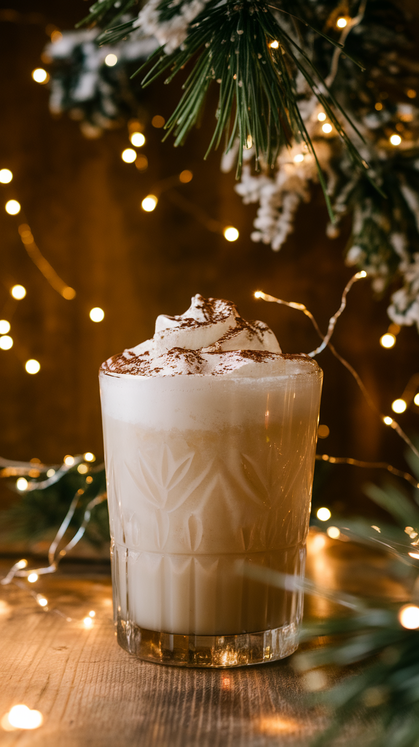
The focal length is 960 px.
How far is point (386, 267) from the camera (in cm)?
44.8
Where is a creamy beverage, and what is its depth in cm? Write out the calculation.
Position in the image: (208, 486)
Opposite edges: (205, 663), (213, 301)
Size in the image = √((213 - 205)² + (663 - 301)²) = 362 px
Real size ≈ 12.8 cm
Distance from the camera = focal length × real size / size in the image = 960 × 12.8 / 362 = 33.9 cm
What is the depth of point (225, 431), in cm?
32.8
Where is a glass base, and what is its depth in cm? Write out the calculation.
Position in the image: (208, 647)
Opposite edges: (118, 642), (296, 648)
Size in the image = √((296 - 118)² + (648 - 642)²) = 178 px
Real size ≈ 6.4 cm
Distance from the camera = focal length × real size / size in the image = 960 × 6.4 / 178 = 34.5 cm
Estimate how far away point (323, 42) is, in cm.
42.5
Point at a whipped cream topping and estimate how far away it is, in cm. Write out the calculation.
Position in the image: (203, 344)
Opposite edges: (103, 364), (275, 337)
Size in the image = √((275 - 103)² + (364 - 337)²) = 174 px
Real size ≈ 6.4 cm
Distance from the camera = focal length × real size / size in the image = 960 × 6.4 / 174 = 35.3 cm
